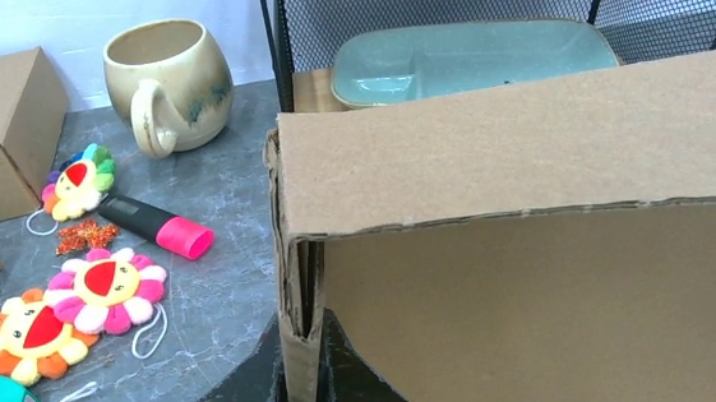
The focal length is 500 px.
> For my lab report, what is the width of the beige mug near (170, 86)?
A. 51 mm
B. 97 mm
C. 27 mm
B.
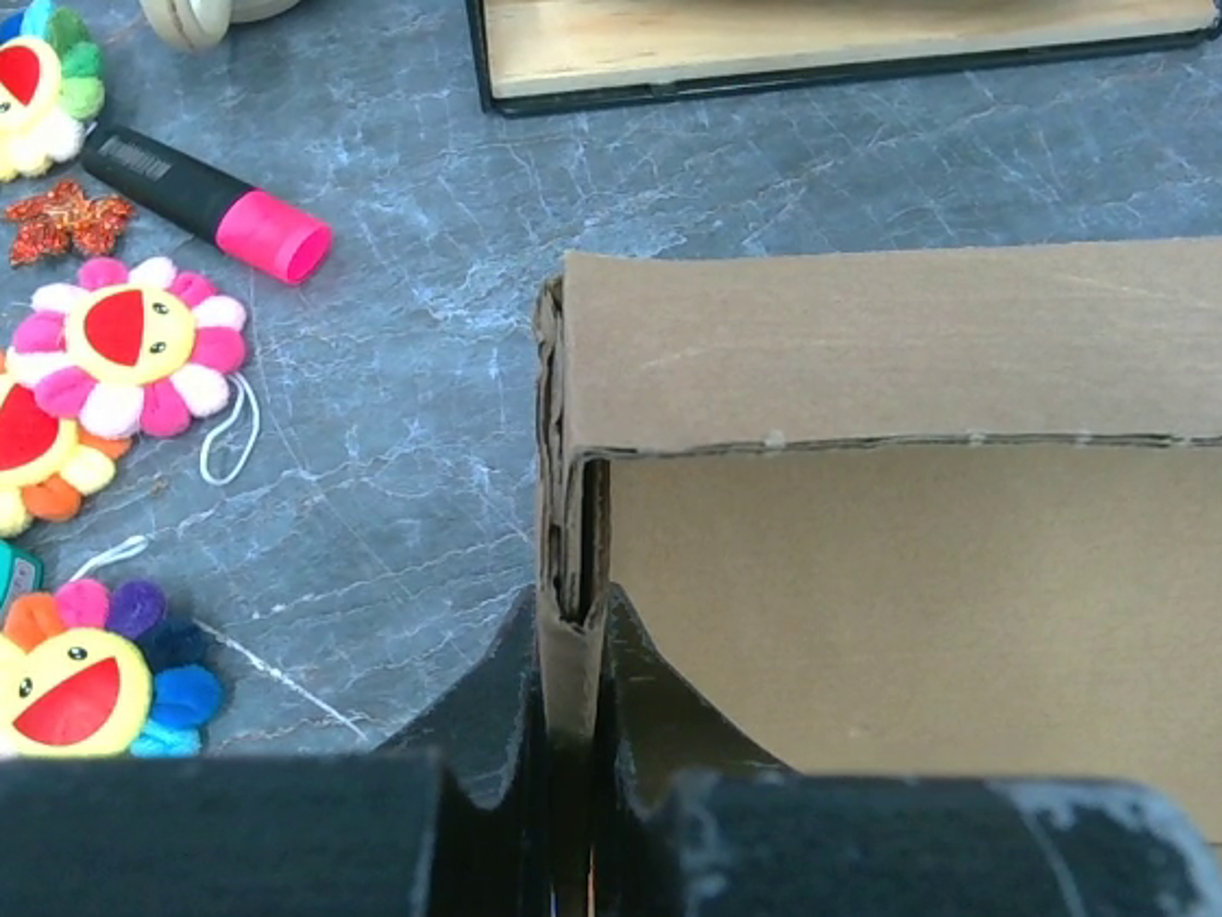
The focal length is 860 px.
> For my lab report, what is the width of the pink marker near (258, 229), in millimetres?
24 mm.
